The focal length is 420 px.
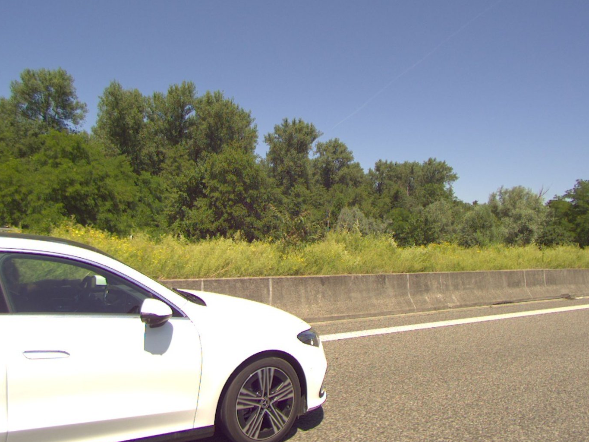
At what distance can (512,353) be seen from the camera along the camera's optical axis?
5958 mm

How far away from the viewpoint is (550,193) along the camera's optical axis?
3150 inches

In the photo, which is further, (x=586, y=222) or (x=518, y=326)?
(x=586, y=222)

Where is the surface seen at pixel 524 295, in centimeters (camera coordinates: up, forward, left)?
(-202, 1247, -637)

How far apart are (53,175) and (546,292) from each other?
99.2 feet

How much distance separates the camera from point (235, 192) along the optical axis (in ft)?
113

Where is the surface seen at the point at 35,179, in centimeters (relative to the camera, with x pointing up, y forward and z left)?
(306, 3048, 1960)

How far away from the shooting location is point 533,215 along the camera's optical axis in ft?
270

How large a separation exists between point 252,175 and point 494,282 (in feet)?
82.3

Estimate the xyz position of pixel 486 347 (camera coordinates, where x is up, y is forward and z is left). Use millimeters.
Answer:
(-1733, 6272, -2713)

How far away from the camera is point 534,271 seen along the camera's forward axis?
43.6 ft

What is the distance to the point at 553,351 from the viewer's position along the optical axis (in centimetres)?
620

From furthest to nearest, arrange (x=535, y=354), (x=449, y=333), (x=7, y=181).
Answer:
(x=7, y=181)
(x=449, y=333)
(x=535, y=354)

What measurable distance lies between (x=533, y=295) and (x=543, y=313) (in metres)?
3.54

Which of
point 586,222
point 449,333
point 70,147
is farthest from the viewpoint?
point 586,222

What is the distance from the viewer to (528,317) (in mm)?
9030

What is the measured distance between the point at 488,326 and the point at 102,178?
3234 cm

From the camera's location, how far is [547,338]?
7.07 m

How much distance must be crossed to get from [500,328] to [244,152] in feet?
95.0

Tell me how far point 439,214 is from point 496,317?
5871 cm

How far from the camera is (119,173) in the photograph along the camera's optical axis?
4565 centimetres

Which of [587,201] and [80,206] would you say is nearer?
[80,206]
